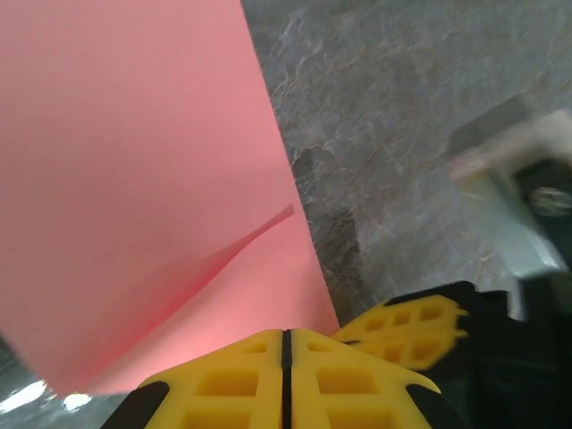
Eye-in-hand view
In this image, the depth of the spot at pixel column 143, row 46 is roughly 9.9 centimeters.
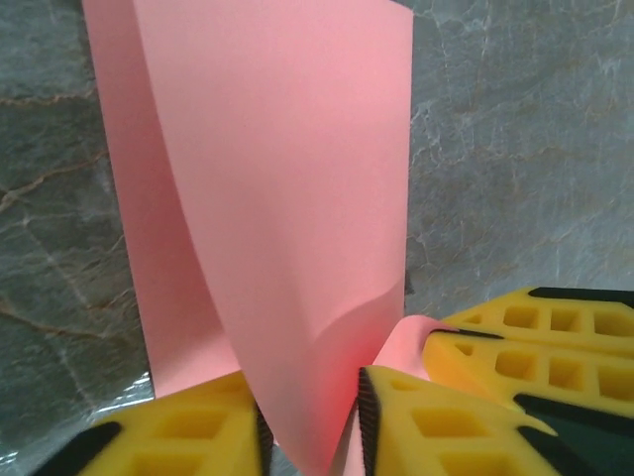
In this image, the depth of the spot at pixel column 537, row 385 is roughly 10.3 centimeters.
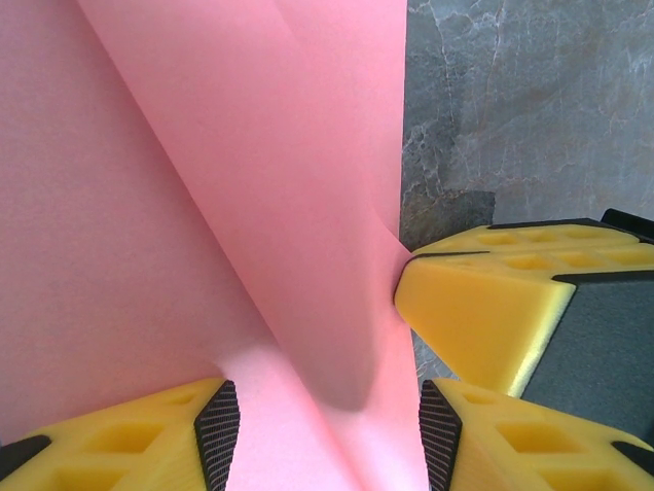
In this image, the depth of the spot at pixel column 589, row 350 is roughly 8.7 centimeters.
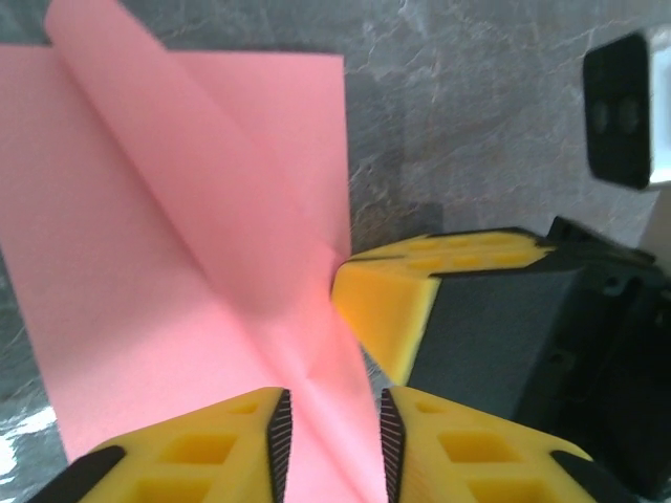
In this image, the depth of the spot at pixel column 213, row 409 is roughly 7.7 centimeters.
